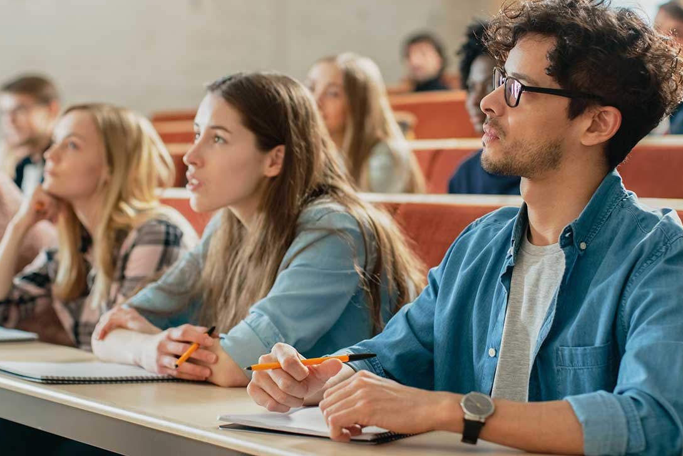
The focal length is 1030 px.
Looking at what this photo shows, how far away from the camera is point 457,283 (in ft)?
4.91

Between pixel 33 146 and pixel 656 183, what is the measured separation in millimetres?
3040

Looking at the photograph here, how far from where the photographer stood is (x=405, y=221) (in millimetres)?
2169

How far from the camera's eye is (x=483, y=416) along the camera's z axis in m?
1.15

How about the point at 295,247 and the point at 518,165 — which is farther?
the point at 295,247

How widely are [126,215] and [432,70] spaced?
5.01 m

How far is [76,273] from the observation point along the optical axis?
248cm

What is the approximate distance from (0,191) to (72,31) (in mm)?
3784

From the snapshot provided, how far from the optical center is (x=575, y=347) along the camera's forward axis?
4.27ft

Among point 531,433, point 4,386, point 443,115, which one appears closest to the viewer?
point 531,433

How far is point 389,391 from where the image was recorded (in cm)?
121

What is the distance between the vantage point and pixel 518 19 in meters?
1.44

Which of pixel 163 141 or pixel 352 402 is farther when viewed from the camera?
pixel 163 141

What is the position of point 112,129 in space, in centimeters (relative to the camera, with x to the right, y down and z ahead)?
(-56, -24, 252)

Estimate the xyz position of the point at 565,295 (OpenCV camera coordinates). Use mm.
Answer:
(291, 88, 1336)

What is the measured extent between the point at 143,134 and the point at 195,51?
181 inches

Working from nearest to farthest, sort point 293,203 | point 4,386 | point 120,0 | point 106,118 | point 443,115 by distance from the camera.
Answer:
point 4,386 → point 293,203 → point 106,118 → point 443,115 → point 120,0

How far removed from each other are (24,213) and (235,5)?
4869mm

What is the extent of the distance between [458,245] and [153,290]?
77cm

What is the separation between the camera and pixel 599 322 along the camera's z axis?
50.4 inches

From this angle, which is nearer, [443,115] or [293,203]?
[293,203]

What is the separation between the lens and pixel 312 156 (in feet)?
6.60

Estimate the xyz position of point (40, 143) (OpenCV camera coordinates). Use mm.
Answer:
(-1400, -394, 4755)
